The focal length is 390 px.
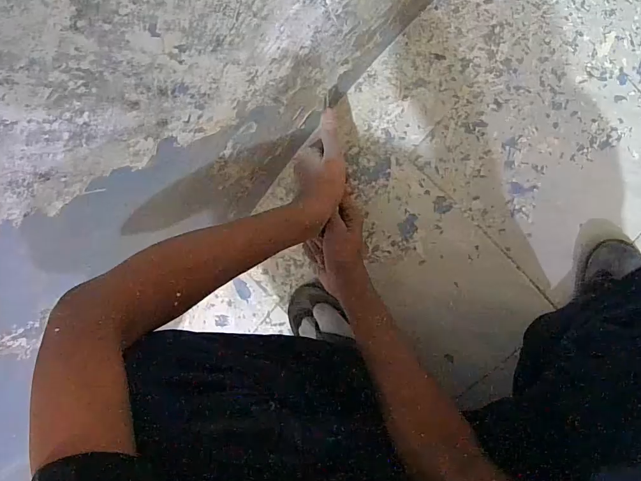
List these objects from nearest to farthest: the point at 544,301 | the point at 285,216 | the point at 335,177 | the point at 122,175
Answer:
the point at 122,175
the point at 285,216
the point at 335,177
the point at 544,301

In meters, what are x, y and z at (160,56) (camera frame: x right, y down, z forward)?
(-0.114, -0.127, 0.236)

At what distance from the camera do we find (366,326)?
432mm

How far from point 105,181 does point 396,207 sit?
368 mm

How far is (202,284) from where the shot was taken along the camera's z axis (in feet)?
1.015

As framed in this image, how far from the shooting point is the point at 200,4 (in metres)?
0.224

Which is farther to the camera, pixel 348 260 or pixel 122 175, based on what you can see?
pixel 348 260

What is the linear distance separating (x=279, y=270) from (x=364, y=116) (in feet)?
0.874

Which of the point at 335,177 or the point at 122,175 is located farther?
the point at 335,177

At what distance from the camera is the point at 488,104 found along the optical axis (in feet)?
1.488

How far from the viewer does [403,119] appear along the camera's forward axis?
499 mm

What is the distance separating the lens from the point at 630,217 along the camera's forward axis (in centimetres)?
40.1

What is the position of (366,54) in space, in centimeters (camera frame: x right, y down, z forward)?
(5.4, -24.2, 46.6)

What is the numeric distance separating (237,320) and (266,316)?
0.062 m

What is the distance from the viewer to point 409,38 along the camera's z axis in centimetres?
47.6

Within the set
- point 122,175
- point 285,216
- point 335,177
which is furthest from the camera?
point 335,177

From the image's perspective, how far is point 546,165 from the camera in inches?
17.29

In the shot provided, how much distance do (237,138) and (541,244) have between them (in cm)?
39.8

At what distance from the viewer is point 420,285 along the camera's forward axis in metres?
0.529

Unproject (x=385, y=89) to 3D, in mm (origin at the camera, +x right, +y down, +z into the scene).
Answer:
(84, -206, 502)

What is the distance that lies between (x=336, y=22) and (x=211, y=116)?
15.8 centimetres

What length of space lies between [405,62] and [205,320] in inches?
21.45

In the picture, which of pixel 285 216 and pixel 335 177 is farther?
pixel 335 177
